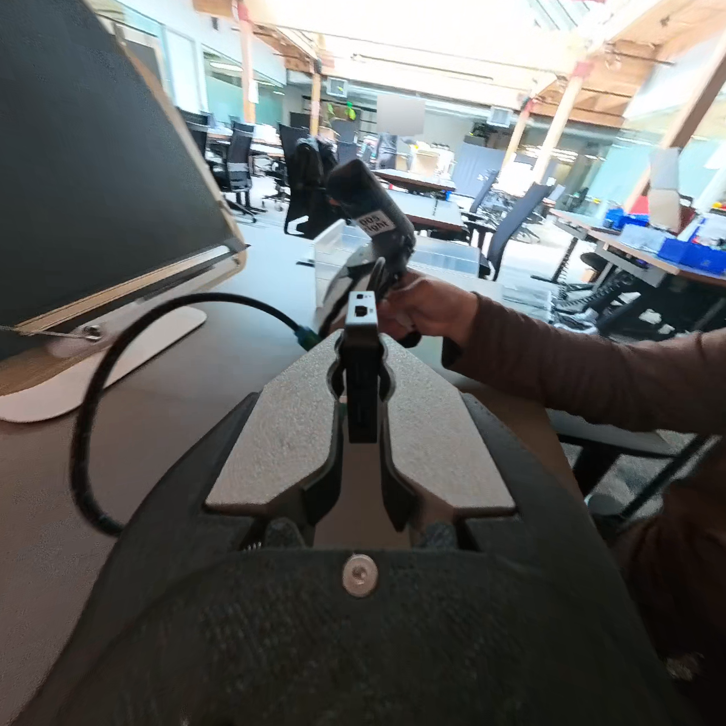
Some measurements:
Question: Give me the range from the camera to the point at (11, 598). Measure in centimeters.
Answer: The depth is 16.2 centimeters.

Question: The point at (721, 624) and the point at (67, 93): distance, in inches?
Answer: Straight line: 26.4 inches.

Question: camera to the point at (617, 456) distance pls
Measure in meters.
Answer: 0.489 meters.

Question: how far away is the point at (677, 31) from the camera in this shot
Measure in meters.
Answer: The point at (677, 31) sits about 4.173 meters away.

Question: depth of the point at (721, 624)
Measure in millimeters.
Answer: The point at (721, 624) sits about 247 millimeters away.

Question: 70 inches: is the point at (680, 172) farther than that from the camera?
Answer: yes

